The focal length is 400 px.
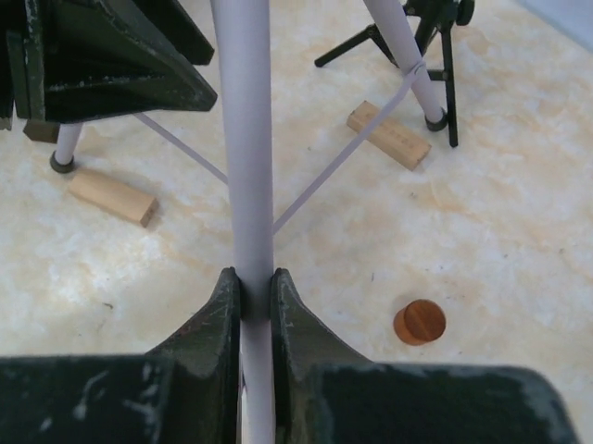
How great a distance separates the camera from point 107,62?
0.155 metres

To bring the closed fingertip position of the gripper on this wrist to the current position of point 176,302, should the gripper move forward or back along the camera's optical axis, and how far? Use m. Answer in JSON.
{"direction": "forward", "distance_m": 0.159}

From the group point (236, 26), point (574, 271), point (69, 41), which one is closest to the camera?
point (236, 26)

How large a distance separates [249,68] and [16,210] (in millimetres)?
332

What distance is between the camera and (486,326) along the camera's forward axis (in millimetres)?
311

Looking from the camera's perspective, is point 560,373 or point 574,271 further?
point 574,271

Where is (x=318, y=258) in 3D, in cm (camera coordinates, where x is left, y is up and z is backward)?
(-1.7, -3.0, -32.7)

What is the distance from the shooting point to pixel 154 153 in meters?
0.361

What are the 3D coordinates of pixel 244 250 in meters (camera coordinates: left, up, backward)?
(0.017, -0.009, -0.125)

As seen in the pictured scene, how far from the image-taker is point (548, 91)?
0.408 meters

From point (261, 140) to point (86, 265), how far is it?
10.57 inches

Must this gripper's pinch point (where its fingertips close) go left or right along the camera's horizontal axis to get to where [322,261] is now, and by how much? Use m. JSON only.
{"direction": "right", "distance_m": 0.034}

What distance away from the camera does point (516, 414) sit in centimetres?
3.2

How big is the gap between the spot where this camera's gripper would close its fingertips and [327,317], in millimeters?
170

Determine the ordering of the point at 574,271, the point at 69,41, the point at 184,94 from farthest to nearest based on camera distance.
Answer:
the point at 574,271
the point at 184,94
the point at 69,41

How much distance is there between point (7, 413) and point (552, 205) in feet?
1.336

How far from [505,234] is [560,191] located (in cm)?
7.0

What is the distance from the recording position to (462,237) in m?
0.340

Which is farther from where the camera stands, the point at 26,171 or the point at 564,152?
the point at 564,152

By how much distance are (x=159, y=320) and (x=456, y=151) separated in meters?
0.296

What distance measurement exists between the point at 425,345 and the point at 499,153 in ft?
0.633

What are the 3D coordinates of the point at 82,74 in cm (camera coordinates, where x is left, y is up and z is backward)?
(8.6, 5.9, -15.4)

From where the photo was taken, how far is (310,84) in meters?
0.400

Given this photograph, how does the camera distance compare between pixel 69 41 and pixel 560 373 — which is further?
pixel 560 373

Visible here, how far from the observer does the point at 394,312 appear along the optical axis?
12.31 inches

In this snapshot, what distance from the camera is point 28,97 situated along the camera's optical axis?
0.143 meters

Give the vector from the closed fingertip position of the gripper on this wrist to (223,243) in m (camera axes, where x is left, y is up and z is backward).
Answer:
(0.047, 0.004, -0.181)
